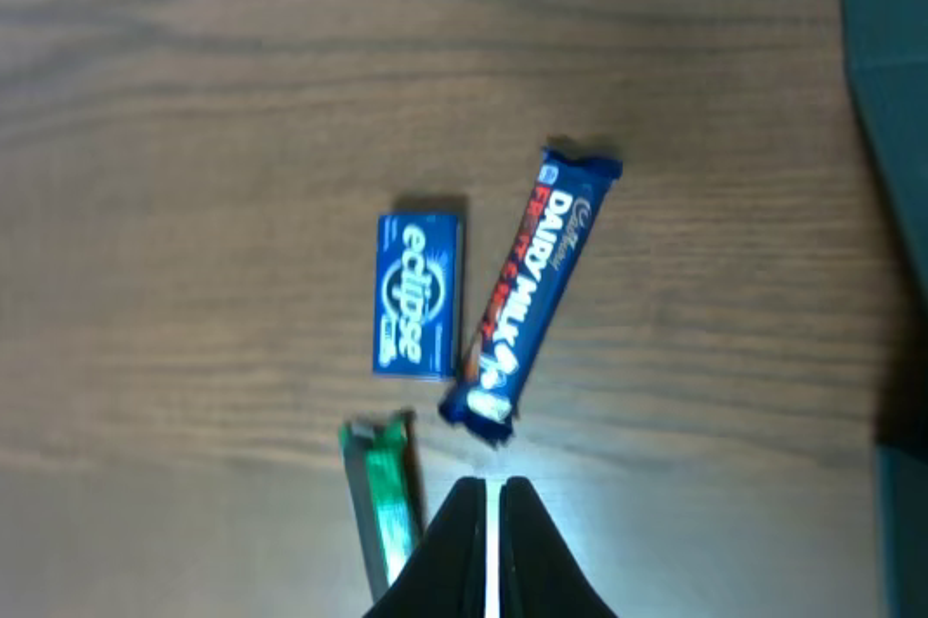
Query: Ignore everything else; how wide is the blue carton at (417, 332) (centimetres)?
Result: 3.9 cm
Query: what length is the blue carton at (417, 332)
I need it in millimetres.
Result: 76 mm
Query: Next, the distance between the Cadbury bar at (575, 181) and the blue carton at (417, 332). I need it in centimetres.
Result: 9.9 cm
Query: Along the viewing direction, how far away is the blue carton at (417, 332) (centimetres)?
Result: 26.2 cm
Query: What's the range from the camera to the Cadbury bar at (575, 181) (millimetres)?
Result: 252 mm
